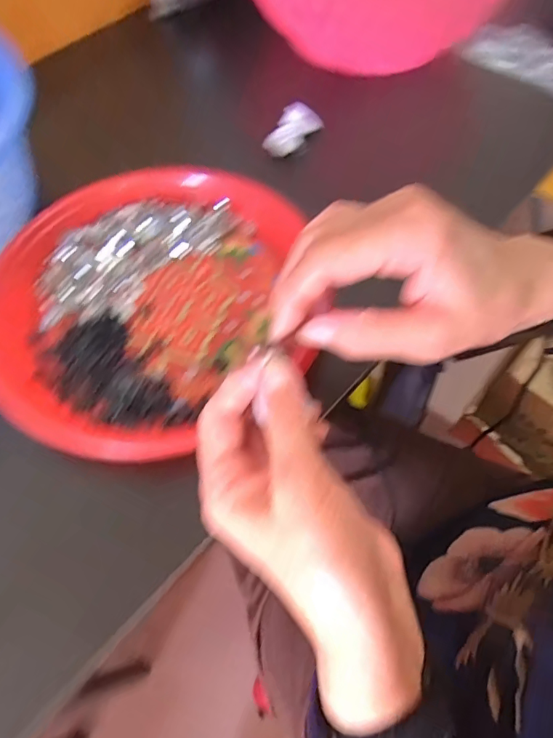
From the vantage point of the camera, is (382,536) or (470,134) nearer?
(382,536)

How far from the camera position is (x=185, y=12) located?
0.561 metres

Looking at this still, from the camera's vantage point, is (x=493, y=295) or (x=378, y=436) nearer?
(x=493, y=295)

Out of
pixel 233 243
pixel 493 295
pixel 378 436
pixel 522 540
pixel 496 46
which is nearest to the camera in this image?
pixel 493 295

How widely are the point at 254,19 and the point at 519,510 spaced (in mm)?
550

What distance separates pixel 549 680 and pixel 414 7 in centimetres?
98.7

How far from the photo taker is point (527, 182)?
54.0 cm

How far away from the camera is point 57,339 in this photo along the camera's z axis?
339 mm

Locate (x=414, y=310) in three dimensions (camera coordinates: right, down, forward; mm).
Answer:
(62, -26, 212)

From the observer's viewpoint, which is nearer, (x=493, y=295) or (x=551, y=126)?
(x=493, y=295)

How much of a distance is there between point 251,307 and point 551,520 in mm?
267

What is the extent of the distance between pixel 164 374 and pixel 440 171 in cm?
41.5

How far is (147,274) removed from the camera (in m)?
0.373

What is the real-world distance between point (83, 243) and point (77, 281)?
4.1 cm

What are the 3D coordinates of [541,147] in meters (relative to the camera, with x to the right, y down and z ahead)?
(0.280, -0.234, 0.498)

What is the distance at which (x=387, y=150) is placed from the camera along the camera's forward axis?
549mm

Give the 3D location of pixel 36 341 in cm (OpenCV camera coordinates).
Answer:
(-17.2, -2.0, 33.9)

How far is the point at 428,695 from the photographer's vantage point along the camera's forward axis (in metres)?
0.201

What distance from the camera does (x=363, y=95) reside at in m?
0.506

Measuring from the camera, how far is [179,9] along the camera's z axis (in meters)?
0.561

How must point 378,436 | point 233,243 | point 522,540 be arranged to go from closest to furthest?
point 522,540 → point 233,243 → point 378,436

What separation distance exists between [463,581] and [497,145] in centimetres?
43.5

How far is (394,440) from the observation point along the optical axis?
1.490 ft
